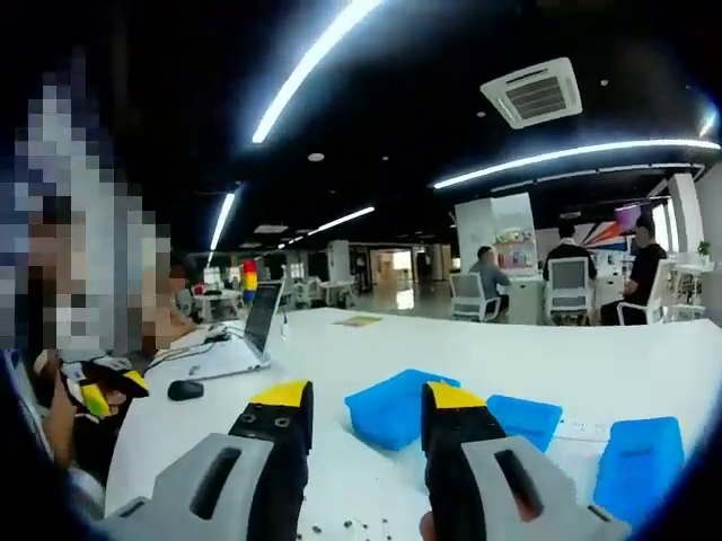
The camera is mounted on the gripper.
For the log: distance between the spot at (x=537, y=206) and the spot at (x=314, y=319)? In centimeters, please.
504.6
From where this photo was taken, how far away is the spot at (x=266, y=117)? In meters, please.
1.838
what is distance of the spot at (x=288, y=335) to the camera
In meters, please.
1.021
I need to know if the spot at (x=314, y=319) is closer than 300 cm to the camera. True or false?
true
